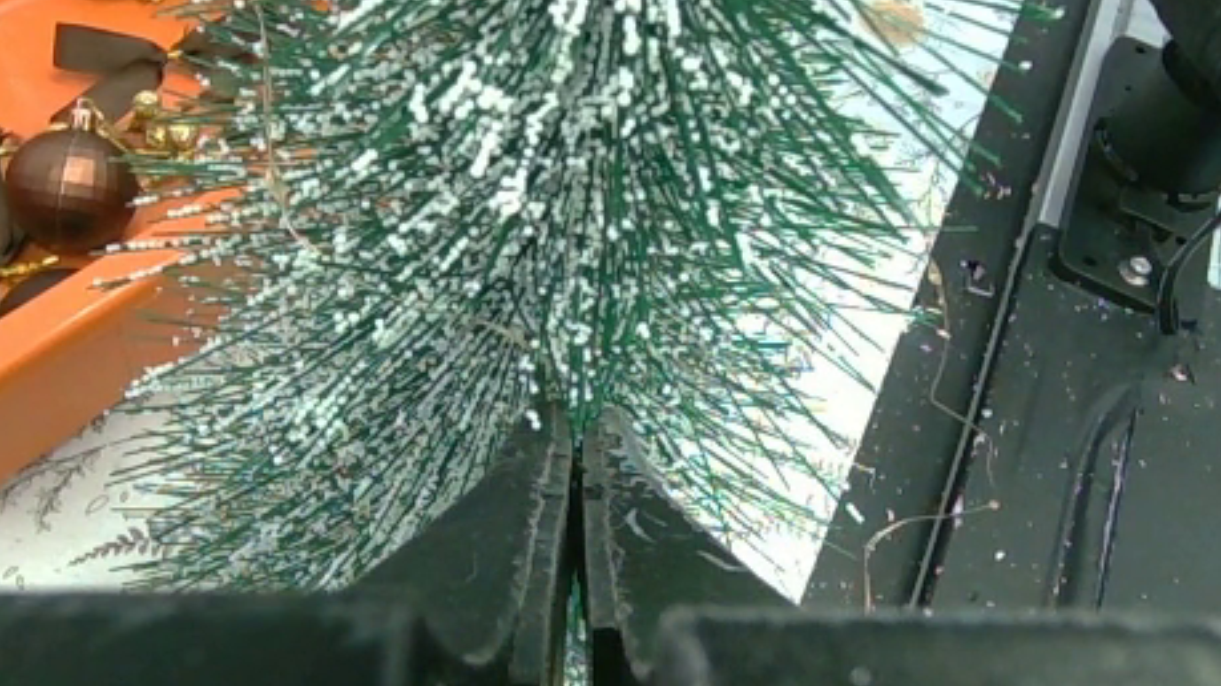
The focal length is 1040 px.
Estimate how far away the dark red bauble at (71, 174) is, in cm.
39.7
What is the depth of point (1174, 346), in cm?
47.1
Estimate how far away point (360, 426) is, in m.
0.159
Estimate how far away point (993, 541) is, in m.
0.405
